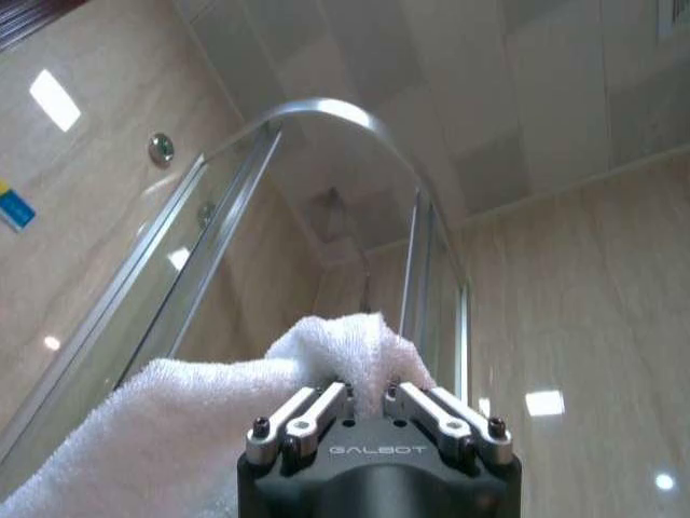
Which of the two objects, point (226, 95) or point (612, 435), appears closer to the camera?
point (612, 435)

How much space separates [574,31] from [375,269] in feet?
3.877

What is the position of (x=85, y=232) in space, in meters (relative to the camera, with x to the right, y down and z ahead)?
(-0.819, -0.077, 1.098)

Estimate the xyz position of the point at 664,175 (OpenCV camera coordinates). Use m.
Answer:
(1.275, -0.271, 1.410)

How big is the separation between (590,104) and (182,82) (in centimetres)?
174.0

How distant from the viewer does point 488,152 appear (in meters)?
1.634

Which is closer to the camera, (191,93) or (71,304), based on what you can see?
(71,304)

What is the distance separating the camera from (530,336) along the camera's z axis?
1.317 metres

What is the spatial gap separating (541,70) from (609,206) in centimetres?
51.3

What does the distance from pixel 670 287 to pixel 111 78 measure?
202.1 centimetres

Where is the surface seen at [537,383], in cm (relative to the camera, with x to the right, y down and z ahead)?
(65.3, 30.4, 120.6)

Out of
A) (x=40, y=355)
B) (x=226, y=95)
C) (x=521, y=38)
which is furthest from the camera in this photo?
(x=226, y=95)

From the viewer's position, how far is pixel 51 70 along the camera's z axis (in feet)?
3.628

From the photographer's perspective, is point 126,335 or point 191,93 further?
point 191,93

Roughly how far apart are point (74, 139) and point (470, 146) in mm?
1537

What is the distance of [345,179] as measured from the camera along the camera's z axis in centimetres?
186.1

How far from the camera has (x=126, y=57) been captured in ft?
4.439

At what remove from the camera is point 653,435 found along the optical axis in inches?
38.26

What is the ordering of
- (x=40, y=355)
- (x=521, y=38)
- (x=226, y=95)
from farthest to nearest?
(x=226, y=95) > (x=521, y=38) > (x=40, y=355)

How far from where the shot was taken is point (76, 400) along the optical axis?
96.7 centimetres

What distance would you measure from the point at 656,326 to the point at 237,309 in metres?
1.540

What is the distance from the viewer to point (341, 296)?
202.1 centimetres

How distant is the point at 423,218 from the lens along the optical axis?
1.304 m
